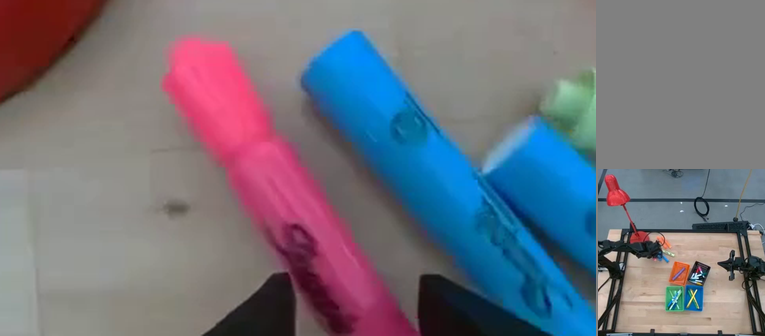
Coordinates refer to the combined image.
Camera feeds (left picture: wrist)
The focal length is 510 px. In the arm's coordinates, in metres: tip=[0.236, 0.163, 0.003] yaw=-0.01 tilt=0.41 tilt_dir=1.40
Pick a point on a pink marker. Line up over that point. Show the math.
Pink marker: pixel (294, 252)
Spot straight below the gripper: (351, 292)
Offset right in the picture ≈ -0.012 m
Offset up in the picture ≈ 0.009 m
Picture right, in the arm's axes = (cos(yaw), sin(yaw)) = (cos(-0.01), sin(-0.01)) = (1.000, -0.010)
Picture up, in the arm's axes = (-sin(yaw), cos(yaw)) = (0.010, 1.000)
Move = offset right * picture right + offset up * picture up = -0.012 * (1.000, -0.010) + 0.009 * (0.010, 1.000) = (-0.012, 0.009) m
Goal = tip + move = (0.236, 0.163) + (-0.012, 0.009) = (0.224, 0.172) m
Distance to move = sqrt((-0.012)^2 + 0.009^2) = 0.015 m
Lined up before the move (within 0.02 m)? 0.015 < 0.02, so yes
